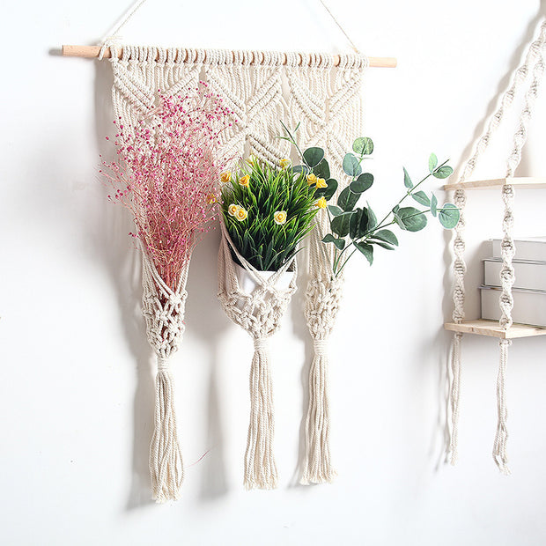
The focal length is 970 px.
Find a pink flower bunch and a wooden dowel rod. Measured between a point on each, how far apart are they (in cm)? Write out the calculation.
Pink flower bunch: at (171, 175), depth ≈ 142.1 cm
Wooden dowel rod: at (97, 48), depth ≈ 145.7 cm
Difference in the image plane ≈ 22.6 cm
Depth difference = 145.7 - 142.1 = 3.6 cm
Total distance = √(difference in the image plane² + depth difference²) = √(22.6² + 3.6²) = 22.9 cm
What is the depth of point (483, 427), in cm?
171.0
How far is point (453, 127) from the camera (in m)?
1.67
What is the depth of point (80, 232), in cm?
148.9
